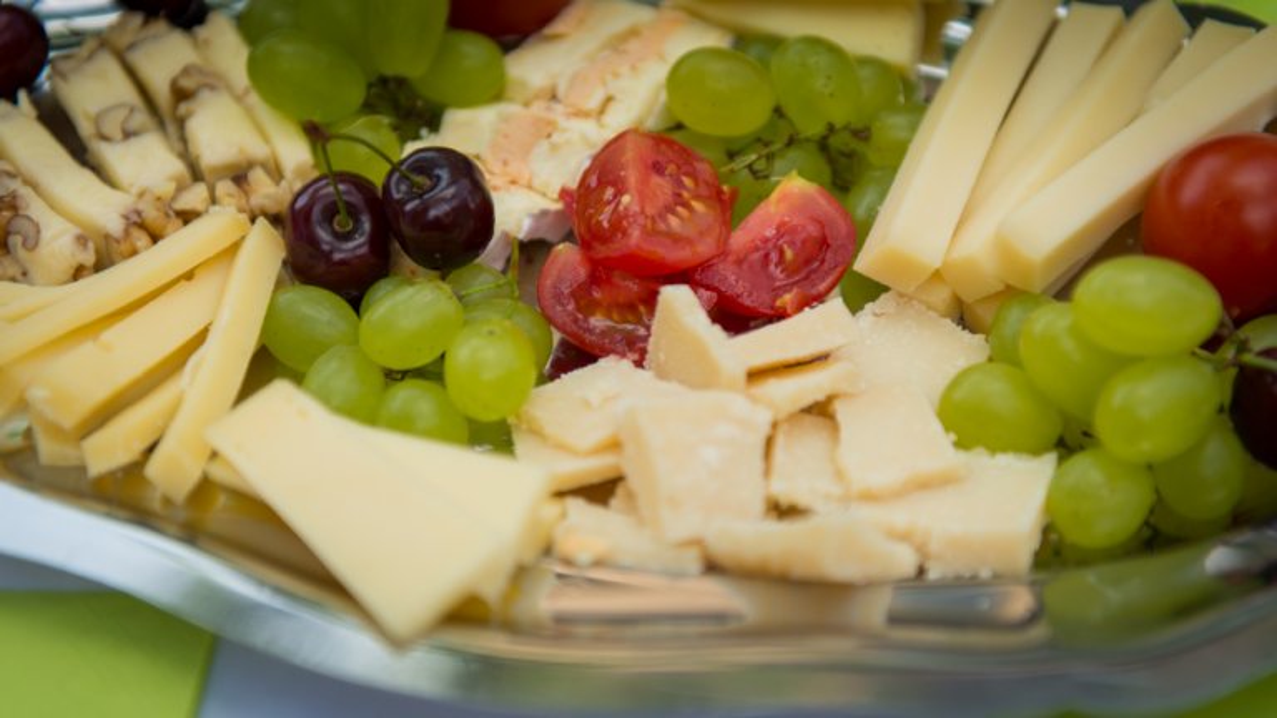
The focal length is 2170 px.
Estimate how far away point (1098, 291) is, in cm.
35.7
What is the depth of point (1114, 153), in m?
0.399
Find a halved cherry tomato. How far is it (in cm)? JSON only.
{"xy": [782, 253], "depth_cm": 40.5}
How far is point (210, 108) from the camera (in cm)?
43.5
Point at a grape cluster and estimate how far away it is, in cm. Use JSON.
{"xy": [414, 351], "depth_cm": 38.1}
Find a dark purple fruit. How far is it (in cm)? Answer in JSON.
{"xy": [338, 235], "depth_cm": 40.3}
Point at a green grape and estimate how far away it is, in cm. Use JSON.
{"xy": [1146, 306], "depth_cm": 35.1}
